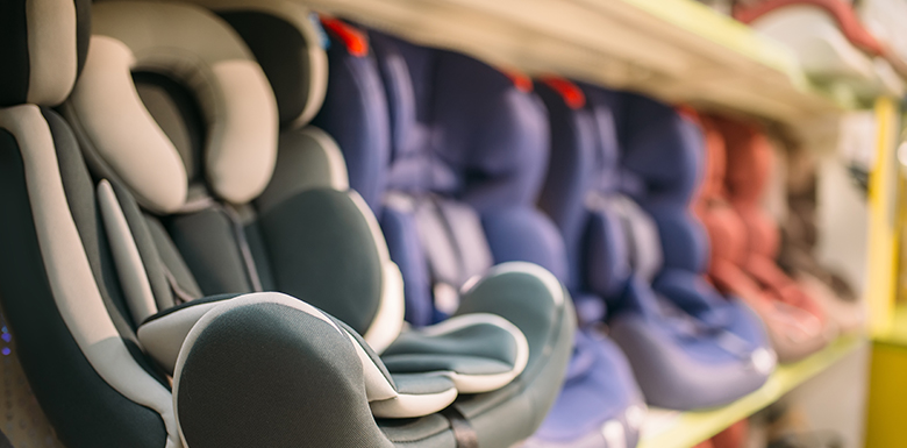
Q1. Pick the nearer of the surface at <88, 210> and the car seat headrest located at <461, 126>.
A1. The surface at <88, 210>.

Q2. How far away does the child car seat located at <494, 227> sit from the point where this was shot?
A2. ~1345 mm.

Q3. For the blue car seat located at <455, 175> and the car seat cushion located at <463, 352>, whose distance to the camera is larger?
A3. The blue car seat.

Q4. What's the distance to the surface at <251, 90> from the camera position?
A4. ~1007 mm.

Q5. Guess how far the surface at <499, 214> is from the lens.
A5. ~1351 mm.

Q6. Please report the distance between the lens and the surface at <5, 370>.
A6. ~897 mm.

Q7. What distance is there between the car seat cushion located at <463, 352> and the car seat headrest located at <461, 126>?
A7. ~472 mm.

